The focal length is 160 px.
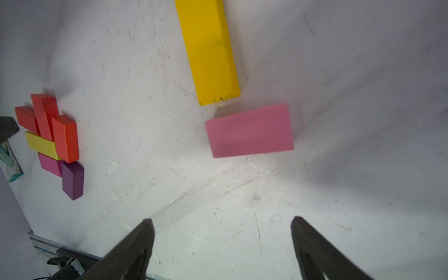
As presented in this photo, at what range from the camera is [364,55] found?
0.09 m

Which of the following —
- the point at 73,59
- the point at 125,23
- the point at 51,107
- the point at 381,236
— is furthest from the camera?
the point at 51,107

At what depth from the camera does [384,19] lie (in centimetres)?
8.3

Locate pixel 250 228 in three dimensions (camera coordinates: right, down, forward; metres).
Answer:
(0.028, 0.082, 0.150)

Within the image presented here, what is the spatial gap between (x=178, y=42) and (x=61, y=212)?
0.42 m

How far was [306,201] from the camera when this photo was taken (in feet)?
0.41

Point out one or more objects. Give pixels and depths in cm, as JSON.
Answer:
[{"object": "light pink block", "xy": [251, 130], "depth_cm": 11.1}, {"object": "long yellow block", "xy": [209, 51], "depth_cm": 10.8}]

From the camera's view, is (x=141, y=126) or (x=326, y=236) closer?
(x=326, y=236)

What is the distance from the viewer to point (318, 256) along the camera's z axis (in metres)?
0.07

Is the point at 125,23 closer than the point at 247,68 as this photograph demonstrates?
No

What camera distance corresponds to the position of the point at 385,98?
91 millimetres

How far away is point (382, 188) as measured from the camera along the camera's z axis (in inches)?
4.02

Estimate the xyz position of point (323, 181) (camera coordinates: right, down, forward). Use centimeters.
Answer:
(7.5, 3.0, 11.5)

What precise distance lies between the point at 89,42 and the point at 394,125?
0.893 feet

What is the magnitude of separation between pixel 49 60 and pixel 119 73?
0.427 feet

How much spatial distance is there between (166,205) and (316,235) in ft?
0.53

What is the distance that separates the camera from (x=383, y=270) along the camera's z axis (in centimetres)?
11.4

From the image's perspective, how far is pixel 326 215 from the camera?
4.73 inches
